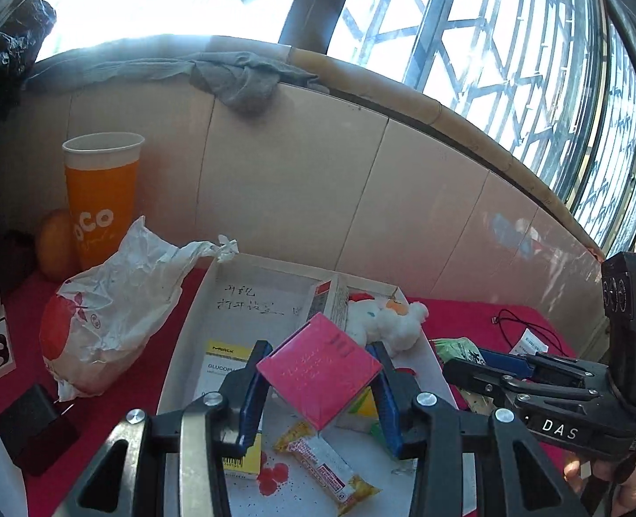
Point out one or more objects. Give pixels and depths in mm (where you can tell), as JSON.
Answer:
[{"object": "pink box", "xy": [318, 370], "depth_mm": 86}, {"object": "black block", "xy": [37, 427]}, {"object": "crumpled plastic bag", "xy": [111, 300], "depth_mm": 143}, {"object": "orange paper cup", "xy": [100, 199], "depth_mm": 179}, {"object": "yellow snack bar", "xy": [327, 463], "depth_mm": 154}, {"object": "white tray", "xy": [191, 313], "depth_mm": 221}]

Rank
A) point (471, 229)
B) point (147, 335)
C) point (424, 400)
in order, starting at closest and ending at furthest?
point (424, 400)
point (147, 335)
point (471, 229)

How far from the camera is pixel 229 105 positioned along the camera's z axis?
0.23 meters

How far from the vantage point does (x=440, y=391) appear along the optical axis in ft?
0.77

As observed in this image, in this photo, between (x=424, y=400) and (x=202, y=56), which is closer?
(x=424, y=400)

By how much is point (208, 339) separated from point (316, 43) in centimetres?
42.2

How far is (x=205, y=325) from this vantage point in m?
0.26

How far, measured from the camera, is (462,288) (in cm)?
47.4

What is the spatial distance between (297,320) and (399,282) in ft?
0.65

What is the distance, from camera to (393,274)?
1.363ft

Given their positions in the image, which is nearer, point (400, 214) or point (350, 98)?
point (350, 98)

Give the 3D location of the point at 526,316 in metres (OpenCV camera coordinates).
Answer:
(0.524, 0.136, 0.521)

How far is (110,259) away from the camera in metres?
0.15

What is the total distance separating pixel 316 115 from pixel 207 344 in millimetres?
263

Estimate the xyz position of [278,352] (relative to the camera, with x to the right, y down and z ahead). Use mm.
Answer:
(-14, 33, 91)

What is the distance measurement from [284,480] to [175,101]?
36.6 centimetres

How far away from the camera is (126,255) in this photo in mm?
154

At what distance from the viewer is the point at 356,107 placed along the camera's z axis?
275mm
